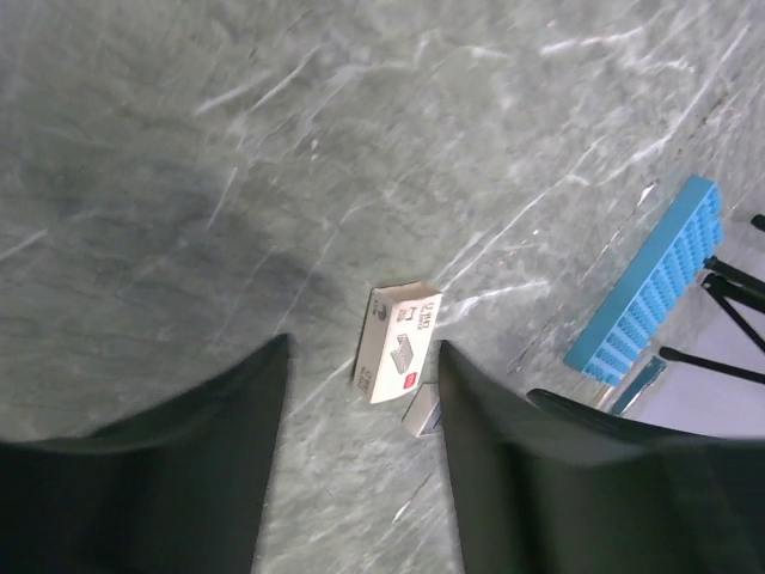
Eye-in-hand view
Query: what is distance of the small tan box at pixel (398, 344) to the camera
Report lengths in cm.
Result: 21.0 centimeters
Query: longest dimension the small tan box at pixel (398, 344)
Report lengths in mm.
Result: 57 millimeters
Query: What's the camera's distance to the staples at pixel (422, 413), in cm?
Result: 28.9 centimeters
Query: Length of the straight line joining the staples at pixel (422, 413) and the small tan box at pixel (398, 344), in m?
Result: 0.096 meters
